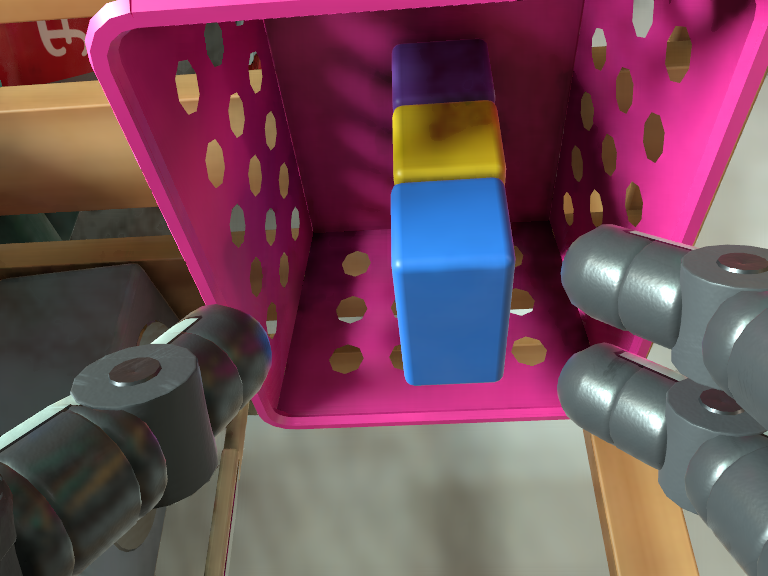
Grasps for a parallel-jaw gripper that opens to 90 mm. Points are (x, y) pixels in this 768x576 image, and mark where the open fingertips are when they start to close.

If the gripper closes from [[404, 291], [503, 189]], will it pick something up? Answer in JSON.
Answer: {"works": false, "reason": "too_narrow"}

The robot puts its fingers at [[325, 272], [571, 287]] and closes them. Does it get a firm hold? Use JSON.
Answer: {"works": true}

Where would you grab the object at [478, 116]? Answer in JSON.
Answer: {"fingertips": [[360, 249], [540, 240]]}

